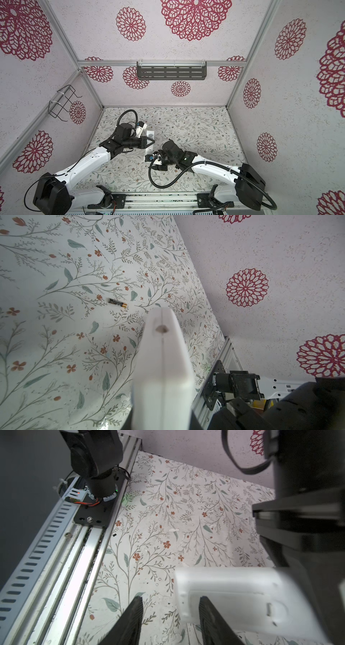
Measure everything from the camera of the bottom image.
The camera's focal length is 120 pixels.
> Figure out whether the rail located at (75,559) lies left or right of the hand. Answer in JSON.
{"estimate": "left"}
> Would the gripper still be short of the rail located at (75,559) after advancing 70 mm in the direction it points? Answer in JSON.
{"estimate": true}
> Where does the remote located at (233,590) lie vertically with respect to the gripper's line of approach, according to the wrist camera (millimetres)? Answer in JSON. Use signs: + is down.
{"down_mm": -10}
> Camera view: the remote located at (233,590) left or right of the gripper? Answer in JSON.
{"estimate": "right"}
